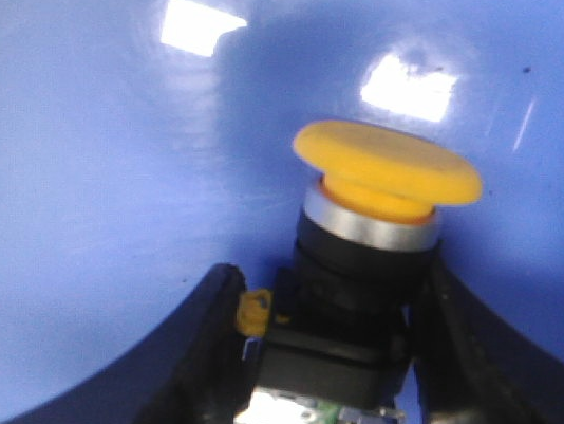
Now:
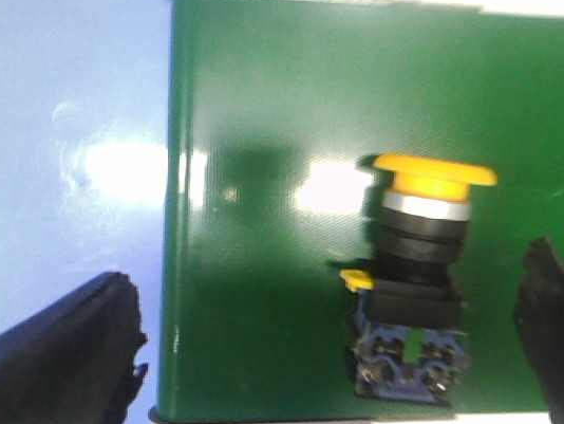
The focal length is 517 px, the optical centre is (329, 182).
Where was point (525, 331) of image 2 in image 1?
on the gripper
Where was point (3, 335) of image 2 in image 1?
on the gripper
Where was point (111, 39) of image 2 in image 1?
out of view
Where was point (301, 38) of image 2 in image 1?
out of view
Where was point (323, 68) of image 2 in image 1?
out of view
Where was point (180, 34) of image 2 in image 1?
out of view
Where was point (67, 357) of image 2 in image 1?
on the gripper
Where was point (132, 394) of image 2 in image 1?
on the gripper
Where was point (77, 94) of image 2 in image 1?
out of view
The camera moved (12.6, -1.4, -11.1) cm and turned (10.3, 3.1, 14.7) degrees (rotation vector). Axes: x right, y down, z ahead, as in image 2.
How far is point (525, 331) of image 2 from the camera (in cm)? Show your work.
Same point in image 1: it moves with the camera, so can't triangulate
Depth: about 9.9 cm
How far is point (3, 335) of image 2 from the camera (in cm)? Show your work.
Same point in image 1: it moves with the camera, so can't triangulate
Depth: about 7.2 cm
